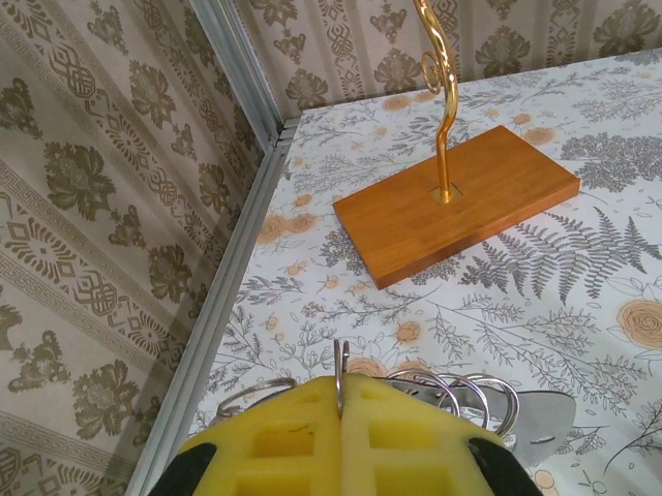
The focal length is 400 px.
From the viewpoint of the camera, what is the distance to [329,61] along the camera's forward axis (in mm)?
588

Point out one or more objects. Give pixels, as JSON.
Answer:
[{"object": "keyring", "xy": [339, 360]}, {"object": "grey blade", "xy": [538, 422]}, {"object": "gold wire stand", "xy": [449, 91]}]

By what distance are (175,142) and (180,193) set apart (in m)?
0.06

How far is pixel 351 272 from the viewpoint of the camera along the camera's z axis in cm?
39.8

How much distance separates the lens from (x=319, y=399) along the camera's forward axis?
0.260ft

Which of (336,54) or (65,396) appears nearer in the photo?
(65,396)

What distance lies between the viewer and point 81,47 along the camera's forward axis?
0.36 m

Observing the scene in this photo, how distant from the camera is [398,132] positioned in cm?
52.7

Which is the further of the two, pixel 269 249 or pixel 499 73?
pixel 499 73

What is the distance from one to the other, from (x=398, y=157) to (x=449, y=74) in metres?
0.21

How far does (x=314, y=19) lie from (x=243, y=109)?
167 mm

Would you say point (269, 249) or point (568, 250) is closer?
point (568, 250)

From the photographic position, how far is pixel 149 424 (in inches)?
15.82

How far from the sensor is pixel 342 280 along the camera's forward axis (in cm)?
39.4

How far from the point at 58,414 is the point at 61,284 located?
103 mm

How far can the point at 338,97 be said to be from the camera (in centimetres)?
63.0

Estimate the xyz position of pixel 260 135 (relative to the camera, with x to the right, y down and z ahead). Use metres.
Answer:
(-0.122, -0.186, 0.662)

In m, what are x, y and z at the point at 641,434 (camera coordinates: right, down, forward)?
(0.192, 0.116, 0.249)
